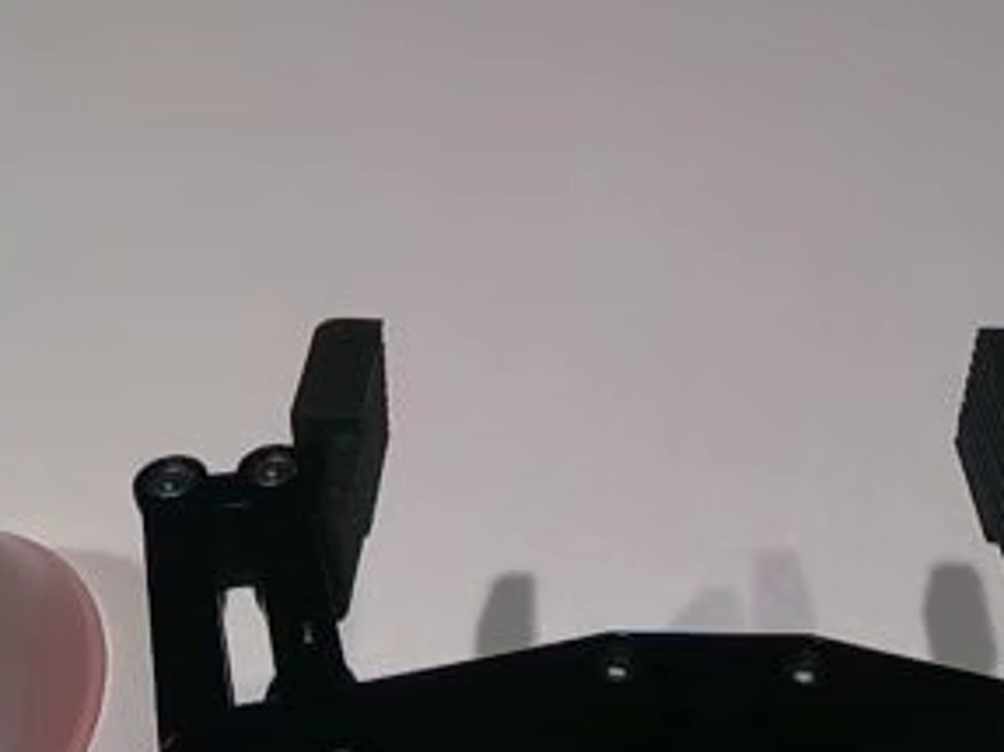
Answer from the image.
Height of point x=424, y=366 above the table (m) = 0.000
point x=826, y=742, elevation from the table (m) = 0.133
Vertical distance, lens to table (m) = 0.253
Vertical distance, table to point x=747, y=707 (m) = 0.132
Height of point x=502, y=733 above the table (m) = 0.135
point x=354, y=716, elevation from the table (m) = 0.137
